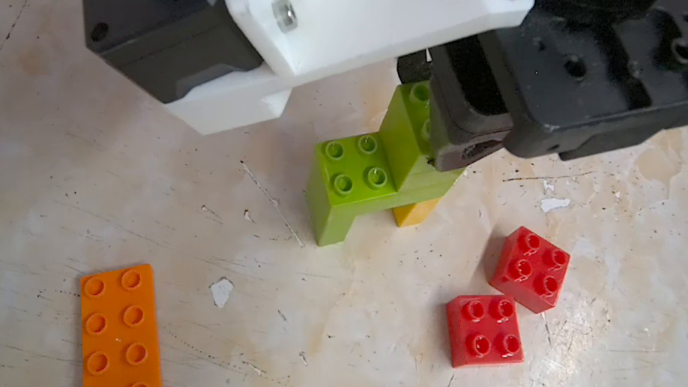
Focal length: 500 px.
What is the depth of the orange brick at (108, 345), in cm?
21.8
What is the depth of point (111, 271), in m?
0.243
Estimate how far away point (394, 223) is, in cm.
29.0
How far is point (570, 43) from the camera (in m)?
0.116
